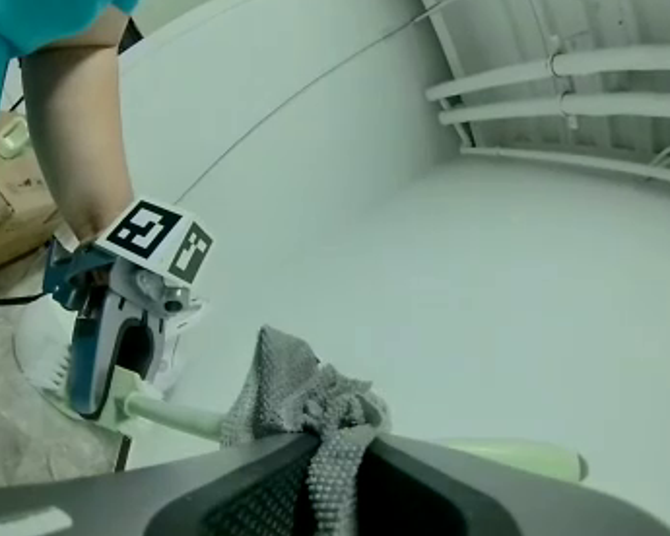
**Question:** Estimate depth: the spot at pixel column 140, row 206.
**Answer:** The picture puts the spot at pixel column 140, row 206 at a depth of 24 cm.

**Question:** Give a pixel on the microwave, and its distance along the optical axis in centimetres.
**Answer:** I can't find the microwave in this picture.

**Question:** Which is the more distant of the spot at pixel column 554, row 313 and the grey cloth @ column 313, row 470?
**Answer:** Of the spot at pixel column 554, row 313 and the grey cloth @ column 313, row 470, the more distant from the viewpoint is the spot at pixel column 554, row 313.

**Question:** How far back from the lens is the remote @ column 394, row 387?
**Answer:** I can't see the remote here.

